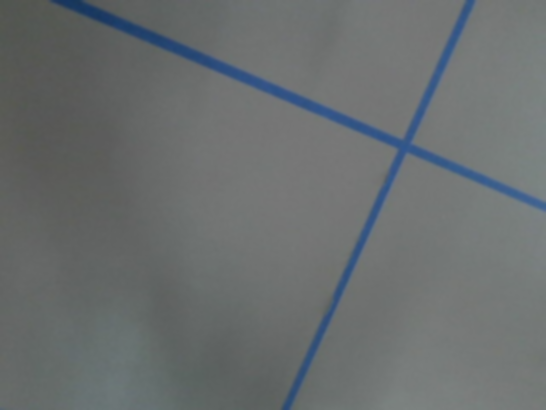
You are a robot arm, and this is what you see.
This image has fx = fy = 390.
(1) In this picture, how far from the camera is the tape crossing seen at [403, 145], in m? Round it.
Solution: Roughly 0.41 m
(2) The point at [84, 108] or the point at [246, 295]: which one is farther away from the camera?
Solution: The point at [246, 295]
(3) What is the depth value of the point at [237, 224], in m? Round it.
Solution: Roughly 0.39 m
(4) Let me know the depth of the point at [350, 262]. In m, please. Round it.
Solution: Roughly 0.43 m
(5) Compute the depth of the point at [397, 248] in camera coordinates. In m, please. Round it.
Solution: Roughly 0.44 m
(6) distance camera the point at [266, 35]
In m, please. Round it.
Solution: Roughly 0.36 m
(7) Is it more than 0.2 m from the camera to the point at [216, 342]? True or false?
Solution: True
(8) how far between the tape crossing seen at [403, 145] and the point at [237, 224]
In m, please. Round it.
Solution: Roughly 0.19 m
